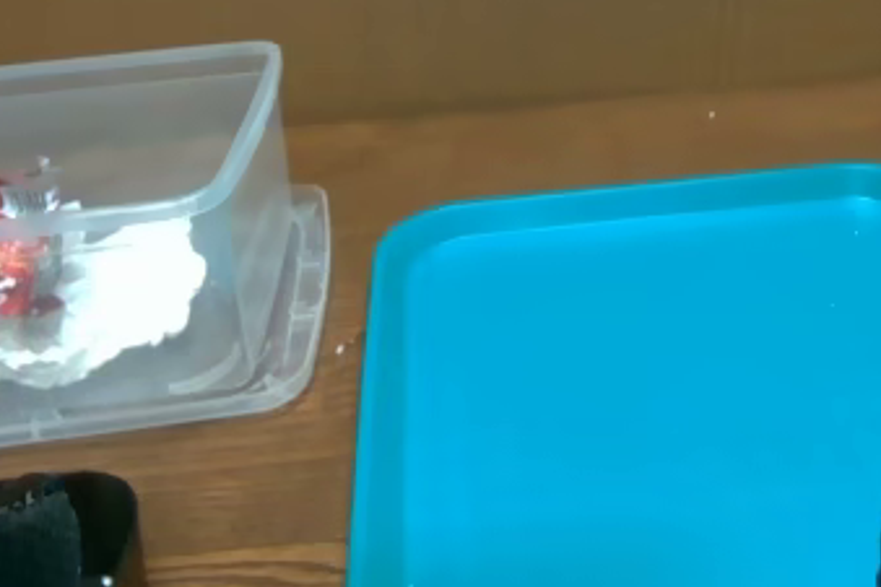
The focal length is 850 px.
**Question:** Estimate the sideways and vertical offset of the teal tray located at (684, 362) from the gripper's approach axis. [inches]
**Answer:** You'd move 3.4 in to the right and 5.5 in down.

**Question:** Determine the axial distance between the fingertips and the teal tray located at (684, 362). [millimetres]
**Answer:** Around 229 mm forward.

